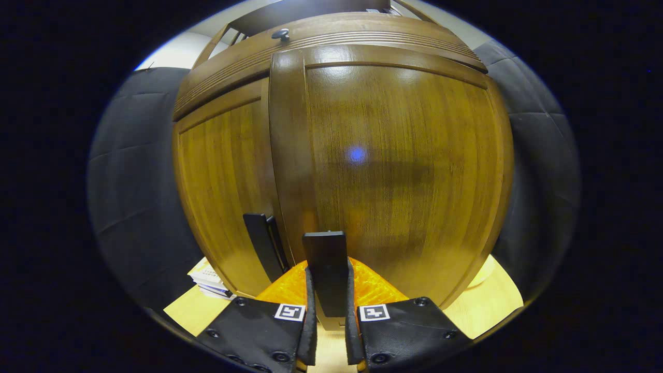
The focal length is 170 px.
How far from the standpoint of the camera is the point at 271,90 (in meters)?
0.102

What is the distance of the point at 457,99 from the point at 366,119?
0.089 meters

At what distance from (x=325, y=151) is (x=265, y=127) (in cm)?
5.6

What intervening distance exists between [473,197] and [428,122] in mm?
88

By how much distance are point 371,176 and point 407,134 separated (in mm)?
46

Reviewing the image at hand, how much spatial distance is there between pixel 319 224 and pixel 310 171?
5.1 centimetres

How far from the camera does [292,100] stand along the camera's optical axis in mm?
106

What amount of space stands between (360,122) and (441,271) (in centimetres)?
19.3

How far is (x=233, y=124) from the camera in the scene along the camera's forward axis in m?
0.120

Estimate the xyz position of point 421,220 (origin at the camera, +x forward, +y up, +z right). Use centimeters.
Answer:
(12.6, -3.0, 7.7)

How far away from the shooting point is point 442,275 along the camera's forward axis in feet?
0.457

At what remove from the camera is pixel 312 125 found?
11.2 cm

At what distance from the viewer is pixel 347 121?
0.109 metres

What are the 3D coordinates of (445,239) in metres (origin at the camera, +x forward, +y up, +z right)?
(0.128, -0.054, 0.110)

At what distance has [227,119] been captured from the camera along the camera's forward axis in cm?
11.9

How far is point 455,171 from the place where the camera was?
4.28 inches

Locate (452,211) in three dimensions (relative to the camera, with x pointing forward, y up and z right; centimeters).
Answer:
(12.0, -2.1, 10.8)

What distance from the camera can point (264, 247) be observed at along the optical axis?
0.130 metres
